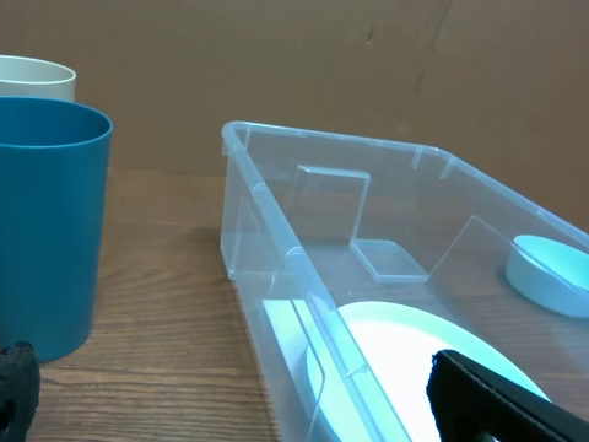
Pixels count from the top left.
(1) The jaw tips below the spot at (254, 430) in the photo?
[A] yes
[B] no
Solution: [B]
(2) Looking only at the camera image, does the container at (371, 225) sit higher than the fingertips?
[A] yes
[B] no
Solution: [A]
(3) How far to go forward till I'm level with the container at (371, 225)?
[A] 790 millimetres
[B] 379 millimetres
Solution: [B]
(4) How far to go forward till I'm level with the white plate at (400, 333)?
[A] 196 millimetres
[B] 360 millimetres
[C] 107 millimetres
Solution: [A]
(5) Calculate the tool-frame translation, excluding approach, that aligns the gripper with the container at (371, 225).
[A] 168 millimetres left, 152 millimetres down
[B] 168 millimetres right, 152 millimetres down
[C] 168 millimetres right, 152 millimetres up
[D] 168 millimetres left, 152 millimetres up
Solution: [B]
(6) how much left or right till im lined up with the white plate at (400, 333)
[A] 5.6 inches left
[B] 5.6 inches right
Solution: [B]
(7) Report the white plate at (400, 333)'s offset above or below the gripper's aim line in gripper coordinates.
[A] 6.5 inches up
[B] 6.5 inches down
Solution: [B]
